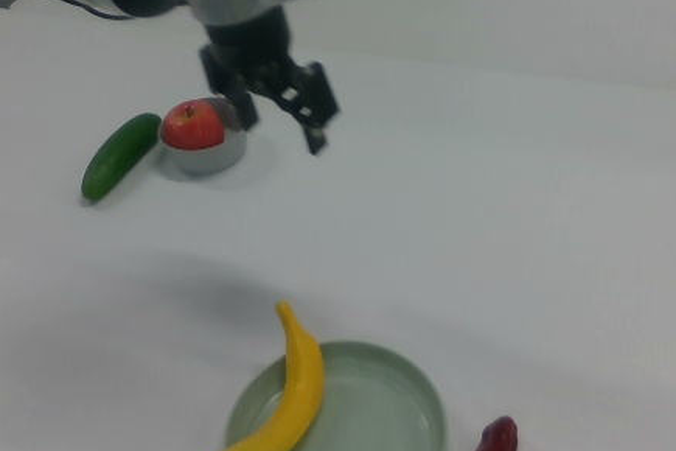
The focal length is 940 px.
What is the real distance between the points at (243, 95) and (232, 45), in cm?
12.4
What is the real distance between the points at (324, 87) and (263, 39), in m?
0.073
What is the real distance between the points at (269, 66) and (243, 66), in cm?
2.7
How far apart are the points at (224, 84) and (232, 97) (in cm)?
2.0
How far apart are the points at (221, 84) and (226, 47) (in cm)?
11.7
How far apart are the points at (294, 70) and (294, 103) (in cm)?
3.7
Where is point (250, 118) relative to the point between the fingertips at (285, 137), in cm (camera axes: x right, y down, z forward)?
-3.5, -1.8, 2.1
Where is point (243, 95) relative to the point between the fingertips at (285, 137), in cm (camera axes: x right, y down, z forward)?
-4.2, -4.2, 0.5
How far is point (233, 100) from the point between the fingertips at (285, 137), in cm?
6.4
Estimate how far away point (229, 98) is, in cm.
94.2
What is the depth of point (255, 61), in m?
0.843
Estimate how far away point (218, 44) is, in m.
0.841
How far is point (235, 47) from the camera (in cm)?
83.4
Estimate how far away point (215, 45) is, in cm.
84.8
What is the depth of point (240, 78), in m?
0.890
